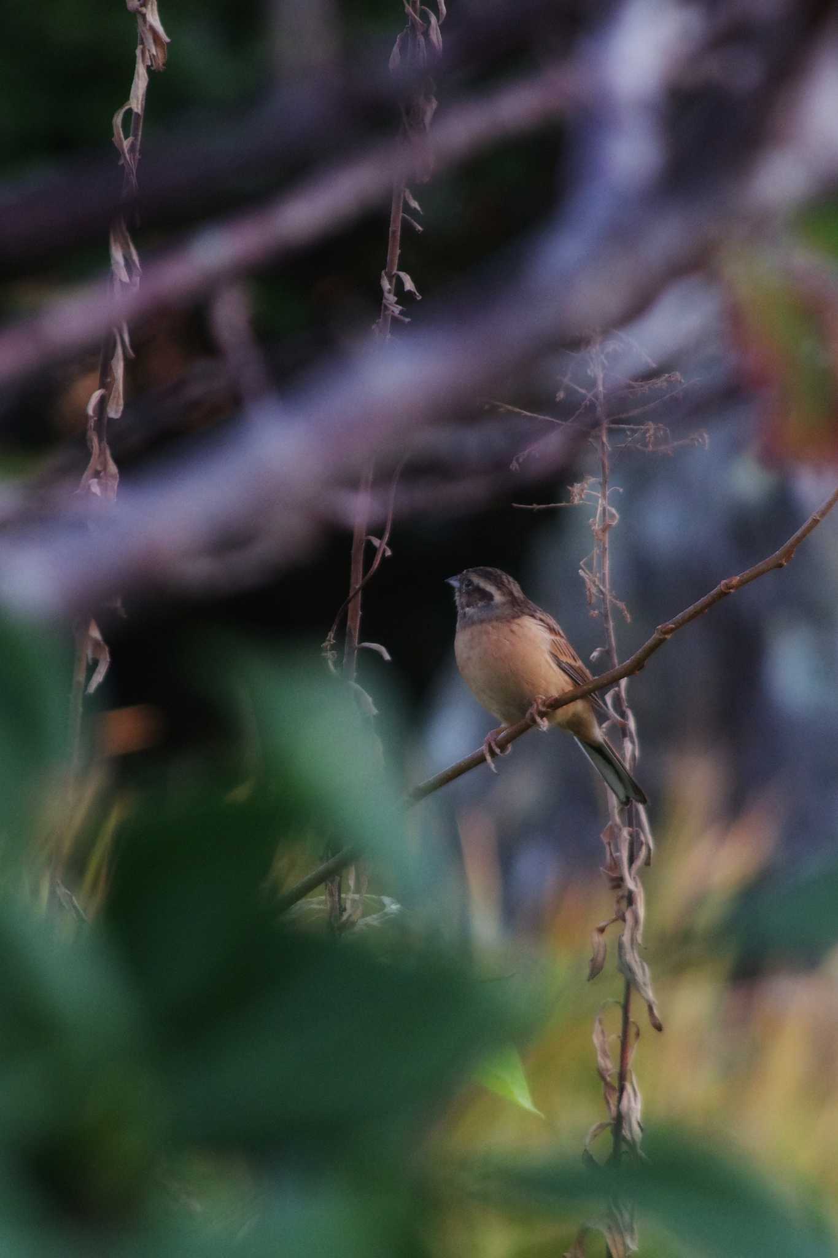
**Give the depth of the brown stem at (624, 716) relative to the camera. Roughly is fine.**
104 cm

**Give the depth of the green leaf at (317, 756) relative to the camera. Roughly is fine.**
60 cm

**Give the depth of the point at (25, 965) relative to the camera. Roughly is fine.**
59 cm

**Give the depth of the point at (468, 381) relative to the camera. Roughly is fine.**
70 cm

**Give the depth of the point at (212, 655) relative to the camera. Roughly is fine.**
60 cm

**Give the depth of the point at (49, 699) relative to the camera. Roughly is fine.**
59 cm

